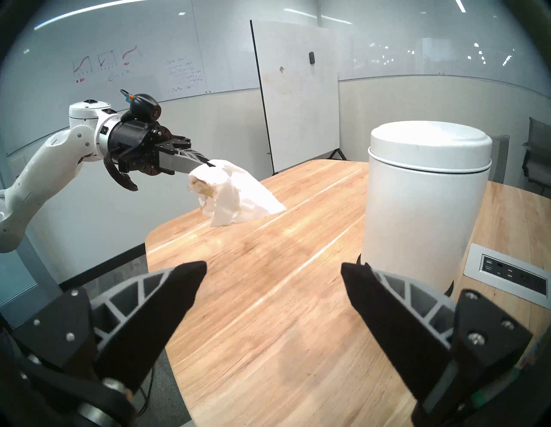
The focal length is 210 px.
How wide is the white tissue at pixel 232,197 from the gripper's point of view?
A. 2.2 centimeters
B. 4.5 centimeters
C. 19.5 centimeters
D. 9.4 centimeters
D. 9.4 centimeters
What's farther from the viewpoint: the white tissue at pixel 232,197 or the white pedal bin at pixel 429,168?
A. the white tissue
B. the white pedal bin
A. the white tissue
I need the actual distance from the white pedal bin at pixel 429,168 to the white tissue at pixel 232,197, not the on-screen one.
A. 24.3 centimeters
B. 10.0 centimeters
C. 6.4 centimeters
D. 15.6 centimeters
A. 24.3 centimeters
